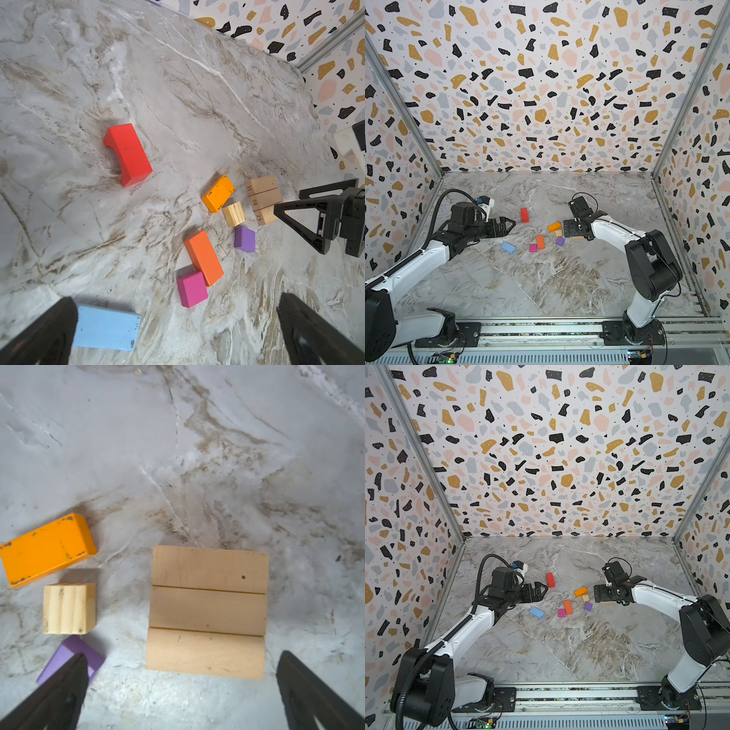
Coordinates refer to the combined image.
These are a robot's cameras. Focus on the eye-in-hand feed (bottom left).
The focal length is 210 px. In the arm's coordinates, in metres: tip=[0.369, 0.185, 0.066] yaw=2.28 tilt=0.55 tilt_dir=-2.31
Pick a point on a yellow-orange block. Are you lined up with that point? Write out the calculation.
Yellow-orange block: pixel (47, 549)
Where the gripper would land: (185, 634)
Error right in the image: about -0.092 m
Error up in the image: about 0.051 m
Image right, in the arm's axes = (cos(yaw), sin(yaw)) = (cos(2.28), sin(2.28)) = (-0.651, 0.759)
Image up, in the arm's axes = (-sin(yaw), cos(yaw)) = (-0.759, -0.651)
Move = error right * image right + error up * image up = -0.092 * (-0.651, 0.759) + 0.051 * (-0.759, -0.651) = (0.021, -0.103) m
Goal = tip + move = (0.369, 0.185) + (0.021, -0.103) = (0.390, 0.082) m
Distance to move = sqrt(0.021^2 + (-0.103)^2) = 0.105 m
Lined up (within 0.02 m)? 0.105 >= 0.02, so no
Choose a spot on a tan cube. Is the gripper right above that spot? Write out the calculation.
Tan cube: pixel (69, 608)
Where the gripper would land: (185, 634)
Error right in the image: about -0.076 m
Error up in the image: about 0.015 m
Image right, in the arm's axes = (cos(yaw), sin(yaw)) = (cos(2.28), sin(2.28)) = (-0.651, 0.759)
Image up, in the arm's axes = (-sin(yaw), cos(yaw)) = (-0.759, -0.651)
Move = error right * image right + error up * image up = -0.076 * (-0.651, 0.759) + 0.015 * (-0.759, -0.651) = (0.038, -0.067) m
Goal = tip + move = (0.369, 0.185) + (0.038, -0.067) = (0.407, 0.118) m
Distance to move = sqrt(0.038^2 + (-0.067)^2) = 0.077 m
Lined up (within 0.02 m)? 0.077 >= 0.02, so no
